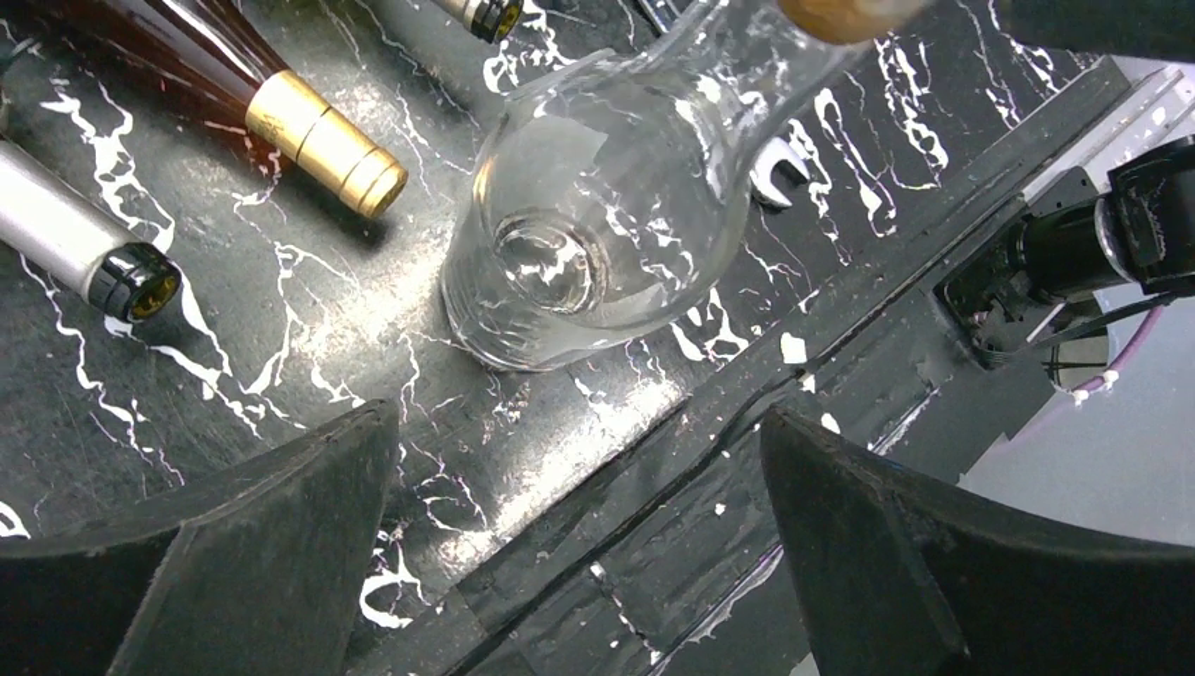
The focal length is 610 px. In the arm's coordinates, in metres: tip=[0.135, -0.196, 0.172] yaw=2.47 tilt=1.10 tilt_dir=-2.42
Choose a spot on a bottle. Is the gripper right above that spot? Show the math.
Bottle: pixel (595, 240)
Where the gripper would land: (470, 439)
Error right in the image ≈ 0.008 m
Error up in the image ≈ 0.050 m
Image right, in the arm's axes = (cos(yaw), sin(yaw)) = (cos(2.47), sin(2.47)) = (-0.783, 0.622)
Image up, in the arm's axes = (-sin(yaw), cos(yaw)) = (-0.622, -0.783)
Move = error right · image right + error up · image up = 0.008 · (-0.783, 0.622) + 0.050 · (-0.622, -0.783) = (-0.037, -0.034) m
Goal = tip + move = (0.135, -0.196) + (-0.037, -0.034) = (0.098, -0.230) m
Length of the move = √((-0.037)² + (-0.034)²) = 0.050 m
Lined up (within 0.02 m)? 0.050 ≥ 0.02, so no
